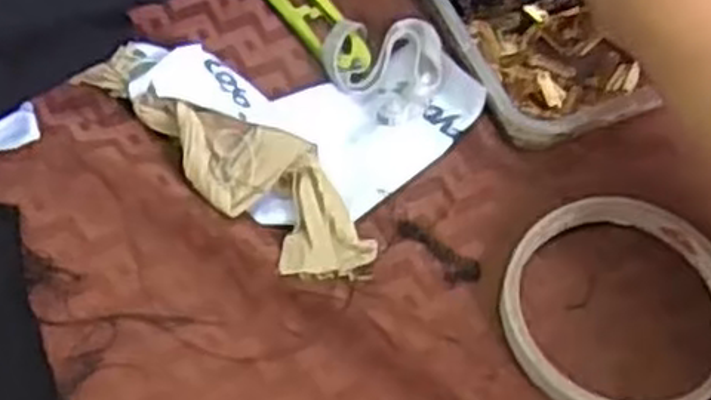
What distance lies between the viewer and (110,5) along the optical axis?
39.1 centimetres

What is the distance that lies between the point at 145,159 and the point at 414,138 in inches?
4.13

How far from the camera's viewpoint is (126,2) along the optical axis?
0.397 meters

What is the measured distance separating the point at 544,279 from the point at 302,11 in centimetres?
15.0

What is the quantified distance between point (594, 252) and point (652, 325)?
35mm

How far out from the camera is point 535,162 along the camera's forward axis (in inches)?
16.23

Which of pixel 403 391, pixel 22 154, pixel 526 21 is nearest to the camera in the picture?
pixel 403 391

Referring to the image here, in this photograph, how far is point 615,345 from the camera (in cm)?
36.8

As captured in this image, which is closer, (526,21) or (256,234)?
(256,234)

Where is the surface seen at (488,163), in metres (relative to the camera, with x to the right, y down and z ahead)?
(0.053, -0.015, 0.408)

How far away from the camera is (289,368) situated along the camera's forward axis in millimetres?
362

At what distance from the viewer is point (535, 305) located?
0.377m

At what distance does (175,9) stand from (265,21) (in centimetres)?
3.9

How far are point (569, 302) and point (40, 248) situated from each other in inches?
7.71

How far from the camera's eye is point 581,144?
419 millimetres

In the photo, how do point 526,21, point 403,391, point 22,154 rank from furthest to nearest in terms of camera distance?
point 526,21
point 22,154
point 403,391

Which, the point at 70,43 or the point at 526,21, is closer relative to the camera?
the point at 70,43

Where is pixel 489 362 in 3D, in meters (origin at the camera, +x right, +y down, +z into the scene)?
(0.047, 0.057, 0.363)

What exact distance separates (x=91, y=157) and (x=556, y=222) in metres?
0.178

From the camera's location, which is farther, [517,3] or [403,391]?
[517,3]

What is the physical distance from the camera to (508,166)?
0.409 metres

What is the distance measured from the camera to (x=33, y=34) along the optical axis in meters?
0.373

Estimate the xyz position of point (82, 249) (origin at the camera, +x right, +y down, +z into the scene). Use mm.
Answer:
(-101, 18, 376)
